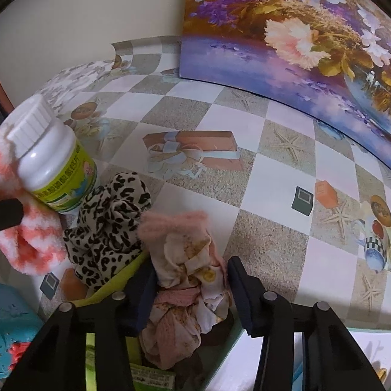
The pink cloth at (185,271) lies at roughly 9 centimetres from the camera.
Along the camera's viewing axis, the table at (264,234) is 13 centimetres out.
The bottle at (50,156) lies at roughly 9 centimetres from the camera.
